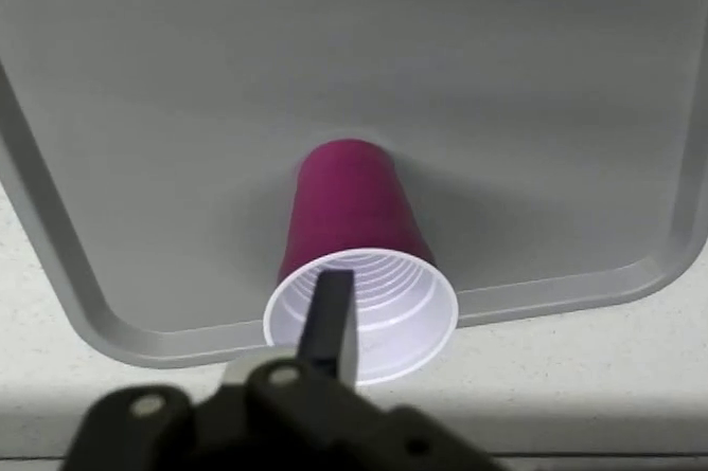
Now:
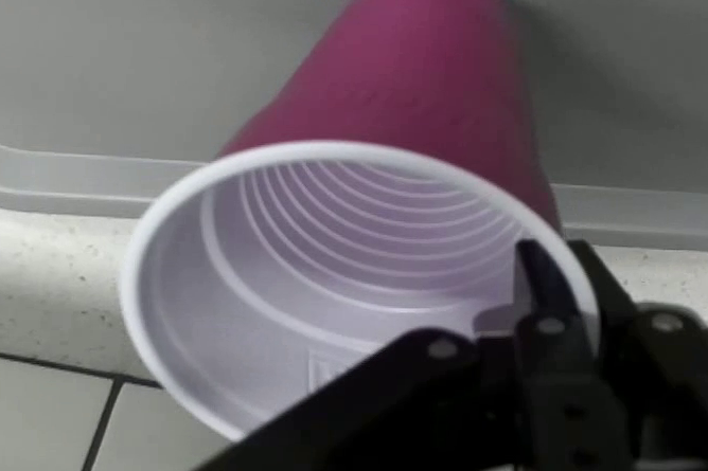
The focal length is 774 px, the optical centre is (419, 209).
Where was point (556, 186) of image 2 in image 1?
[494, 287]
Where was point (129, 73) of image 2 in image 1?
[232, 279]
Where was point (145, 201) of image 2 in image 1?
[240, 348]
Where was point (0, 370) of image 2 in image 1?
hidden
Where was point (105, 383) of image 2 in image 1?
hidden
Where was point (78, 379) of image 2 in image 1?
hidden
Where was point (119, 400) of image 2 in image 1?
out of view
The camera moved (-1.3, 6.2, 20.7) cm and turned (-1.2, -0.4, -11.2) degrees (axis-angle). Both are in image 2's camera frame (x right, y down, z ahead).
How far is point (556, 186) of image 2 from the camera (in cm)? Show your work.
Same point in image 1: (494, 287)
Lens distortion: small
With the camera's turn undone = (494, 287) rotated by (1.2, 0.4, 11.2) degrees = (484, 284)
Parallax in y = 284 - 186 = 98 px
Pixels from centre = 284 - 209 = 75 px
Depth = (focal length × move down - pixels from centre × move ahead) / parallax = (774 × 6.2 - 75 × 20.7) / 98 = (4798.8 - 1552.5) / 98 = 3246.3 / 98 = 33.1 cm
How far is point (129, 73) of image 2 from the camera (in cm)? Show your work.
Same point in image 1: (232, 279)
Lens distortion: small
With the camera's turn undone = (232, 279) rotated by (1.2, 0.4, 11.2) degrees = (229, 226)
Parallax in y = 226 - 73 = 153 px
Pixels from centre = 226 - 209 = 17 px
Depth = (focal length × move down - pixels from centre × move ahead) / parallax = (774 × 6.2 - 17 × 20.7) / 153 = (4798.8 - 351.9) / 153 = 4446.9 / 153 = 29.1 cm
